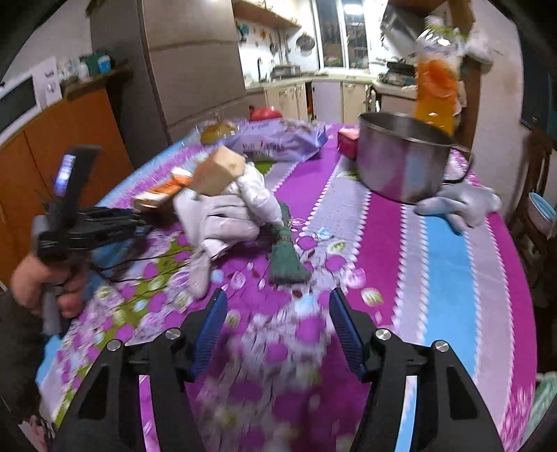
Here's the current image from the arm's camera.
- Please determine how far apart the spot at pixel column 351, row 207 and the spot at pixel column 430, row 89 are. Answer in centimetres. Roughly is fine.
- Just about 28 centimetres.
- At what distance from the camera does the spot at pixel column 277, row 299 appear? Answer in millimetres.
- That's 171 millimetres.
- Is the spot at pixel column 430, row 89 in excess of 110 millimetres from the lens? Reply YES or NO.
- YES
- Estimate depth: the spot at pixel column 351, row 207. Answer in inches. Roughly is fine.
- 10 inches or so.
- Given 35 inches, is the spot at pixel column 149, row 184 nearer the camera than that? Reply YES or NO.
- YES
